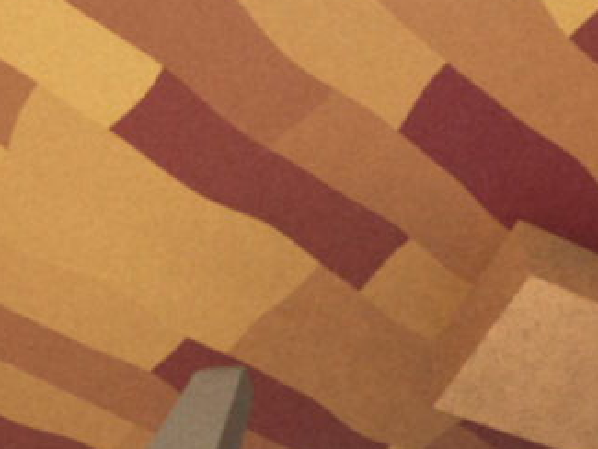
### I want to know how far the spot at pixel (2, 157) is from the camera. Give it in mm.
233 millimetres

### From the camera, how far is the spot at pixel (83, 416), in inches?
11.8 inches

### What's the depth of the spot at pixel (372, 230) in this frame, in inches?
8.9 inches

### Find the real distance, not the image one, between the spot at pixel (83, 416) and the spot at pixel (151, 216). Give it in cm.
10.8 centimetres

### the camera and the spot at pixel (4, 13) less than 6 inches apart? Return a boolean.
false

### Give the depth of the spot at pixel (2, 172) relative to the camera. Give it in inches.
9.3 inches

